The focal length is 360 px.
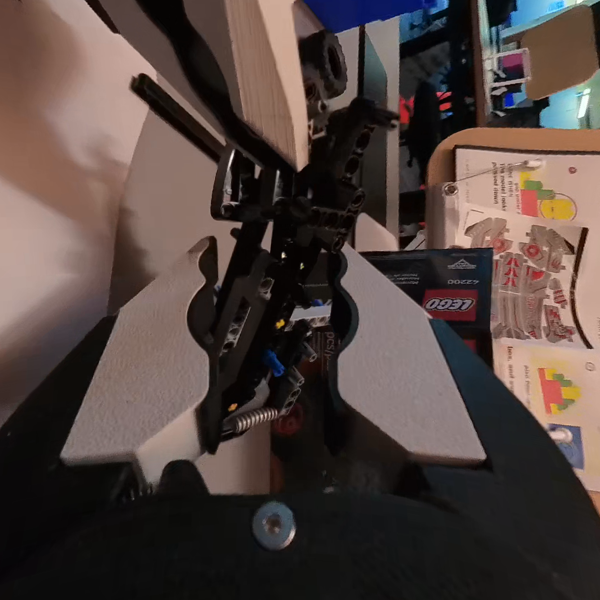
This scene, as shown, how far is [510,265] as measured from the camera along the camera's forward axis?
12.91 inches

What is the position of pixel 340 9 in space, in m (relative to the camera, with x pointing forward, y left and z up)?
(0.326, -0.037, 0.276)

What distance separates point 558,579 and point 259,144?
114 millimetres

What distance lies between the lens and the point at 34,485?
5.7cm

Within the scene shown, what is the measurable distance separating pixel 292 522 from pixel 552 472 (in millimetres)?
44

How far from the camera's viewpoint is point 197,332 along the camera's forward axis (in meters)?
0.097

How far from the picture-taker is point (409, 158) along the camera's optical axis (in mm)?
2303

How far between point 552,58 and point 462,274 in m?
1.880

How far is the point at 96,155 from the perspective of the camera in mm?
150

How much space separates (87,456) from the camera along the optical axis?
0.061m

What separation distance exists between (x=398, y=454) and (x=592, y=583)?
0.027 meters

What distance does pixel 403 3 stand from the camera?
318 millimetres

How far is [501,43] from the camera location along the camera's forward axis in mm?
4060

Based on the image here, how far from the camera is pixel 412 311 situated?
9.7 centimetres

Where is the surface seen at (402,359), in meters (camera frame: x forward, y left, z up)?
(0.083, -0.022, -0.012)

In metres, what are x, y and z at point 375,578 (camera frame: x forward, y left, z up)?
(0.049, -0.009, -0.034)

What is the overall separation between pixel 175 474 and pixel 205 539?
0.041 feet
